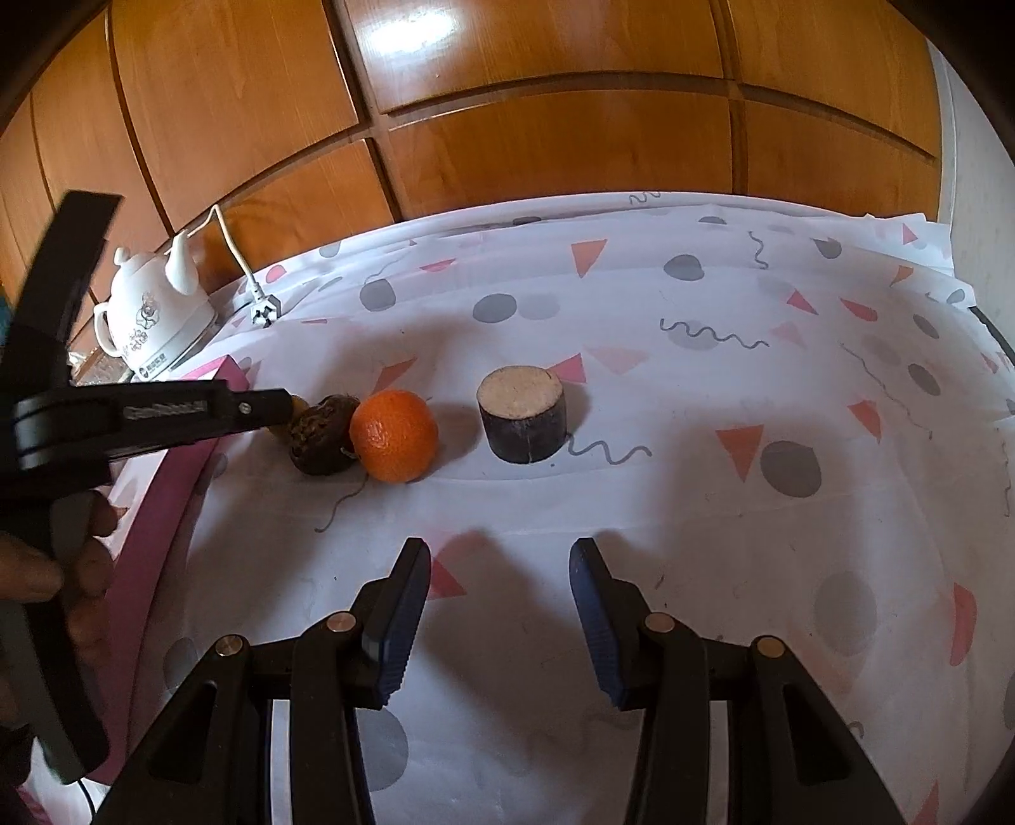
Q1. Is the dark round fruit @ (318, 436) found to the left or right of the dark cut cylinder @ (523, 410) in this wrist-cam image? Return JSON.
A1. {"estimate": "left"}

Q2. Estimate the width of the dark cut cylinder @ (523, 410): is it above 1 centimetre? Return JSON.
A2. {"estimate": true}

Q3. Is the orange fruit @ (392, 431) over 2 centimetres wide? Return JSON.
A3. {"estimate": true}

